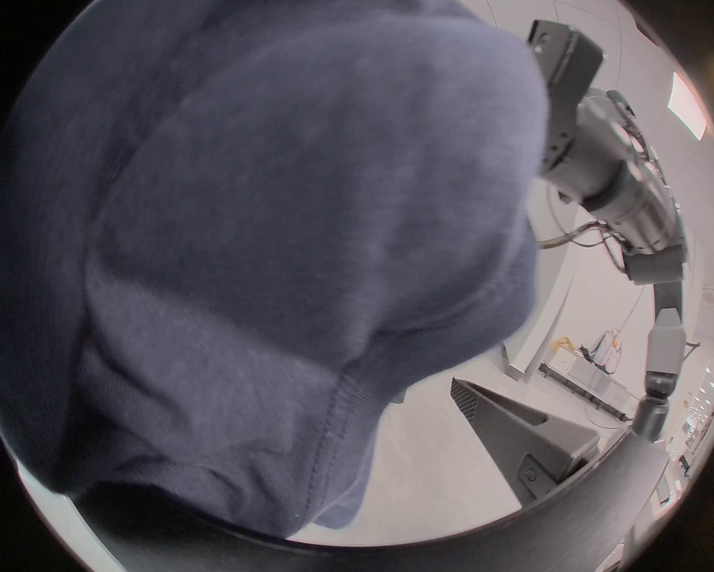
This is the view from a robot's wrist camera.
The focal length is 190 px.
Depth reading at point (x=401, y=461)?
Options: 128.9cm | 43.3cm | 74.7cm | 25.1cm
43.3cm
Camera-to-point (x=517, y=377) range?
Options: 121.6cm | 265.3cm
121.6cm
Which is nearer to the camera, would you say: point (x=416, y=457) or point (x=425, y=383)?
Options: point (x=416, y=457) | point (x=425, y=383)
point (x=416, y=457)
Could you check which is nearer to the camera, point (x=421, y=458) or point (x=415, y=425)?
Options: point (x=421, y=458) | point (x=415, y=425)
point (x=421, y=458)
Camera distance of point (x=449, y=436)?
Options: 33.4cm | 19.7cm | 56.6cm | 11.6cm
56.6cm
